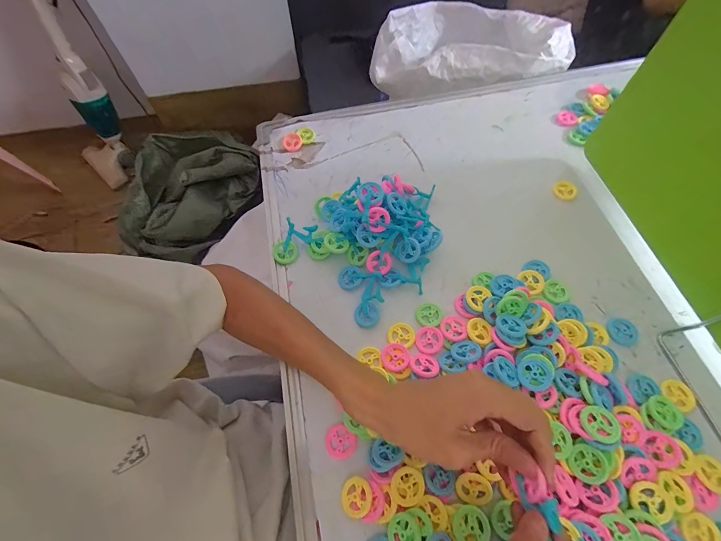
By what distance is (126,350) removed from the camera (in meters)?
0.25

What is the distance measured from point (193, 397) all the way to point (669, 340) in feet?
1.81

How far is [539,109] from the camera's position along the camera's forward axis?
0.53 m

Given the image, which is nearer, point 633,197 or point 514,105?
point 633,197

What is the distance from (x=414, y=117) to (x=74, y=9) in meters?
1.00

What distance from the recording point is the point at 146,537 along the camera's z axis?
0.25 meters

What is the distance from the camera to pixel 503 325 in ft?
1.10

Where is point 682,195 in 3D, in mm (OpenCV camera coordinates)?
(371, -86, 377)

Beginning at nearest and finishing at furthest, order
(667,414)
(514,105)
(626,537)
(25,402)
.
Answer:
1. (25,402)
2. (626,537)
3. (667,414)
4. (514,105)

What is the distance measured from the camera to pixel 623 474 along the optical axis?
0.914ft

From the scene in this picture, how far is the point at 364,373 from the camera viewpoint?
0.28 m

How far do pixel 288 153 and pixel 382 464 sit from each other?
1.411 ft

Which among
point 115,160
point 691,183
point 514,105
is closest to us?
point 691,183

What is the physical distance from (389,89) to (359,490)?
2.173 ft

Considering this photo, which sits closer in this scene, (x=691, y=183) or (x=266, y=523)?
(x=266, y=523)

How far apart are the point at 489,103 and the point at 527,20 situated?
287mm

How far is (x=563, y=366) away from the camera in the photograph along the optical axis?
32.8 centimetres

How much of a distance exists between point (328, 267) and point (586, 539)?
0.34 metres

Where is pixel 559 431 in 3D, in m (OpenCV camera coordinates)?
(0.178, 0.145, 0.295)

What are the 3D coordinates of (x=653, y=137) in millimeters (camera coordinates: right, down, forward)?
(336, -152, 376)

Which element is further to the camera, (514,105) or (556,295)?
(514,105)

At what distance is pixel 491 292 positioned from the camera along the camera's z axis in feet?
1.22

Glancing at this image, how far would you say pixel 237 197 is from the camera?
92.3 cm
